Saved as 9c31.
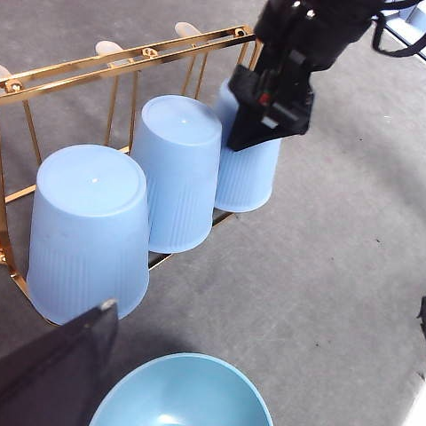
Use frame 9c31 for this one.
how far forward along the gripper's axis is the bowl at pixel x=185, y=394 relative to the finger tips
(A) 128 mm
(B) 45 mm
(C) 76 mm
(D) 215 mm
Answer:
(A) 128 mm
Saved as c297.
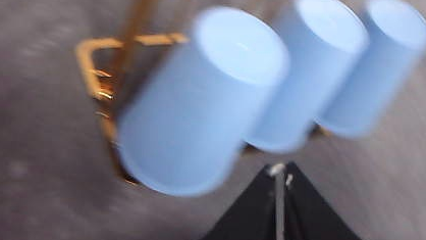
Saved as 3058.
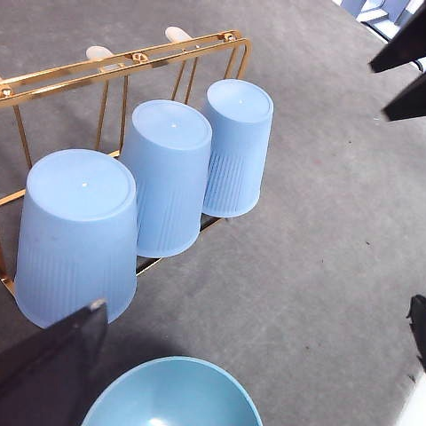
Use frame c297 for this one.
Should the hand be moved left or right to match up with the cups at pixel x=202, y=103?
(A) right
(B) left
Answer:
(B) left
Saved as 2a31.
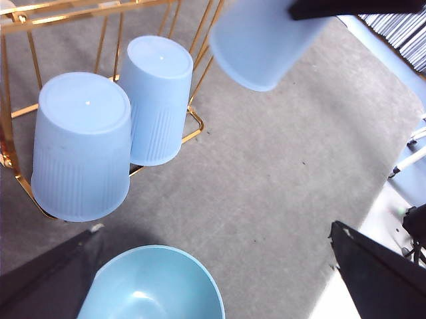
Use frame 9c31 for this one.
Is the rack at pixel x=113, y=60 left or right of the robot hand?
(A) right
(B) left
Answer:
(B) left
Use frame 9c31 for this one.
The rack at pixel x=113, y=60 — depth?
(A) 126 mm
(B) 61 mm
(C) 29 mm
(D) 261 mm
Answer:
(D) 261 mm
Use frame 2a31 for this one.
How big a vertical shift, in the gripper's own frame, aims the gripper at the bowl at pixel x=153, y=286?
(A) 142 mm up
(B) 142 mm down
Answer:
(B) 142 mm down
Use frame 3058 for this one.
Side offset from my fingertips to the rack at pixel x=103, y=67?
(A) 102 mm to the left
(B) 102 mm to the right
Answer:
(A) 102 mm to the left
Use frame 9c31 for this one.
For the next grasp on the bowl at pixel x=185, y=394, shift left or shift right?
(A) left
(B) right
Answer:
(A) left
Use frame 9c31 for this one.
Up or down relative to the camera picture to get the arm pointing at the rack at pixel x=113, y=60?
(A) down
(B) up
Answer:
(B) up
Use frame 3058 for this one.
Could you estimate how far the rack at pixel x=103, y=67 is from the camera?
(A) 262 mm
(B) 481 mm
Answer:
(A) 262 mm
